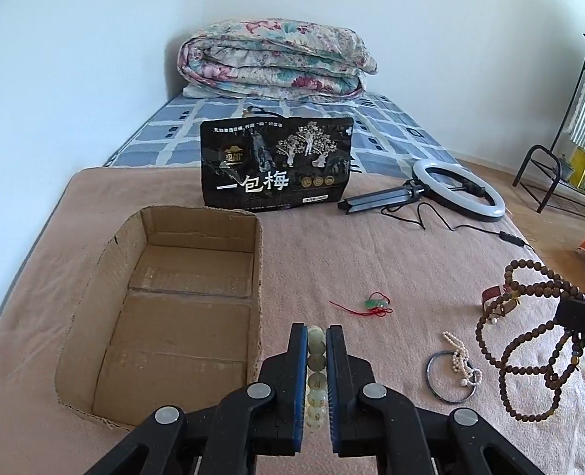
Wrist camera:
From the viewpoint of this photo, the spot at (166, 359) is 0.258 m away.
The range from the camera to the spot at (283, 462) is 0.202 m.
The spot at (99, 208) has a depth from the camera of 0.430 m.
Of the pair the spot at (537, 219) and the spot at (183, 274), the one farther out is the spot at (537, 219).
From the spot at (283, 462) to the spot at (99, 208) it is 0.465 m.
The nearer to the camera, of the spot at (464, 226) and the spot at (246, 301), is the spot at (246, 301).
